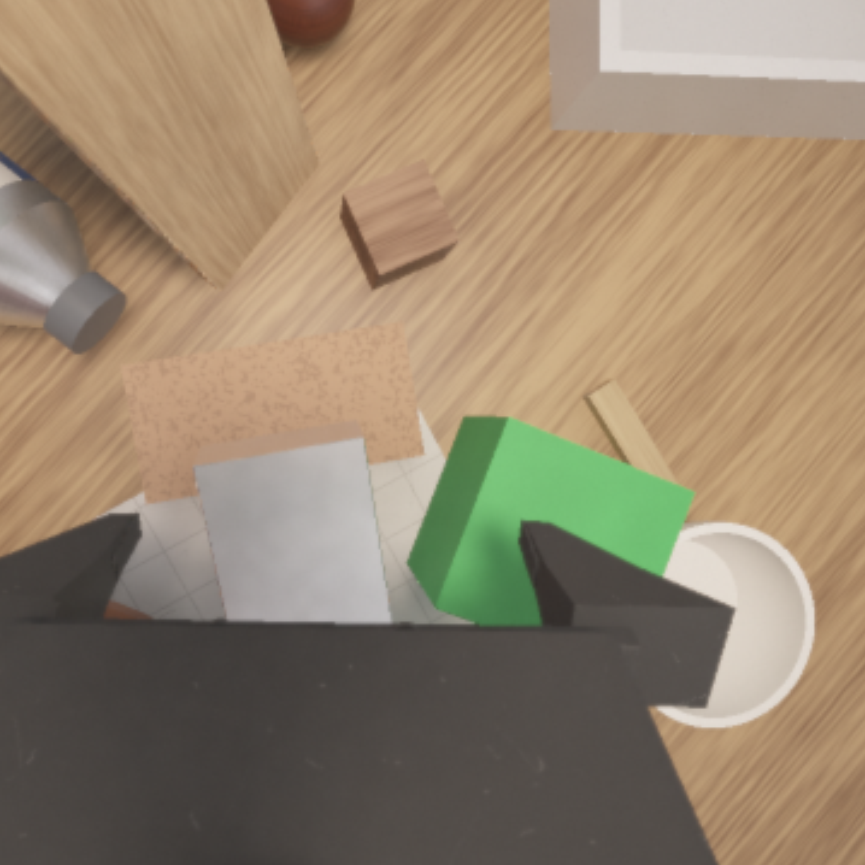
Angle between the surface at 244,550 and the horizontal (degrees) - 13°
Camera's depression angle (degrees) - 80°
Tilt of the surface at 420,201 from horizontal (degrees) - 0°
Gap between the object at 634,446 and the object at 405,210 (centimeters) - 8.9 centimeters
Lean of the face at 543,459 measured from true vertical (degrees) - 90°
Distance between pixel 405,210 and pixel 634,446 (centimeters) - 14.6 centimeters
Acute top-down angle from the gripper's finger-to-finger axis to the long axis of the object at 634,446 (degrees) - 56°
